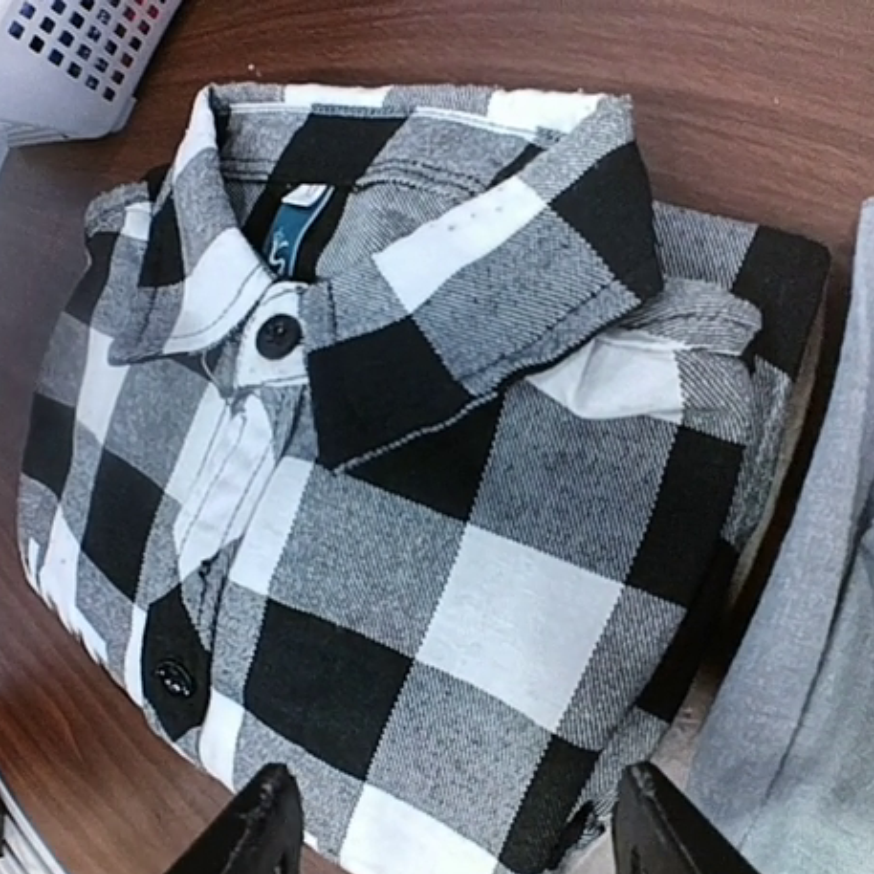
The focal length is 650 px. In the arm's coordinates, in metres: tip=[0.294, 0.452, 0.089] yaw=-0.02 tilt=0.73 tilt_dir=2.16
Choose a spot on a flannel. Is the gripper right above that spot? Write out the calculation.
Flannel: pixel (389, 511)
Spot straight below the gripper: (543, 741)
Offset right in the picture ~ -0.032 m
Offset up in the picture ~ 0.049 m
Picture right, in the arm's axes = (cos(yaw), sin(yaw)) = (cos(-0.02), sin(-0.02)) = (1.000, -0.020)
Picture up, in the arm's axes = (-sin(yaw), cos(yaw)) = (0.020, 1.000)
Move = offset right * picture right + offset up * picture up = -0.032 * (1.000, -0.020) + 0.049 * (0.020, 1.000) = (-0.031, 0.050) m
Goal = tip + move = (0.294, 0.452) + (-0.031, 0.050) = (0.263, 0.502) m
Distance to move = sqrt((-0.031)**2 + 0.050**2) = 0.059 m
Lined up (within 0.02 m)? 0.059 >= 0.02, so no
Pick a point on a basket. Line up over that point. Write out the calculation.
Basket: pixel (48, 71)
Spot straight below the gripper: (543, 741)
Offset right in the picture ~ -0.203 m
Offset up in the picture ~ 0.252 m
Picture right, in the arm's axes = (cos(yaw), sin(yaw)) = (cos(-0.02), sin(-0.02)) = (1.000, -0.020)
Picture up, in the arm's axes = (-sin(yaw), cos(yaw)) = (0.020, 1.000)
Move = offset right * picture right + offset up * picture up = -0.203 * (1.000, -0.020) + 0.252 * (0.020, 1.000) = (-0.198, 0.256) m
Goal = tip + move = (0.294, 0.452) + (-0.198, 0.256) = (0.096, 0.708) m
Distance to move = sqrt((-0.198)**2 + 0.256**2) = 0.324 m
Lined up before the move (within 0.02 m)? 0.324 >= 0.02, so no
